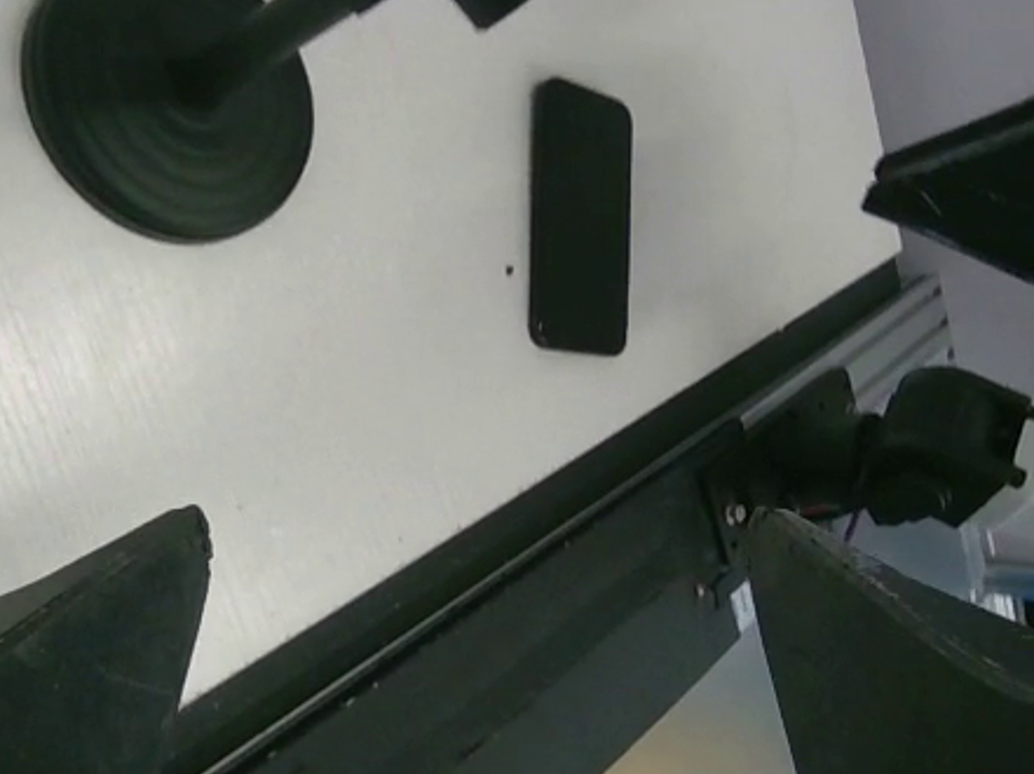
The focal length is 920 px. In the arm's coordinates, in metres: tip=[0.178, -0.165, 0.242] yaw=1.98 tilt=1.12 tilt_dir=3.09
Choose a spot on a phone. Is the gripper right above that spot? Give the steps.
Phone: at (582, 125)
Spot straight below the gripper: (26, 494)
Gap right in the image ~ 0.274 m
Gap up in the image ~ 0.197 m
Image right, in the arm's axes = (cos(yaw), sin(yaw)) = (cos(1.98), sin(1.98)) = (-0.398, 0.917)
Image up, in the arm's axes = (-sin(yaw), cos(yaw)) = (-0.917, -0.398)
Move = gap right * image right + gap up * image up = 0.274 * (-0.398, 0.917) + 0.197 * (-0.917, -0.398) = (-0.290, 0.173) m
Target = tip + move = (0.178, -0.165) + (-0.290, 0.173) = (-0.112, 0.008) m
Length of the move = sqrt((-0.290)**2 + 0.173**2) = 0.338 m
Lined up (within 0.02 m)? 0.338 >= 0.02, so no
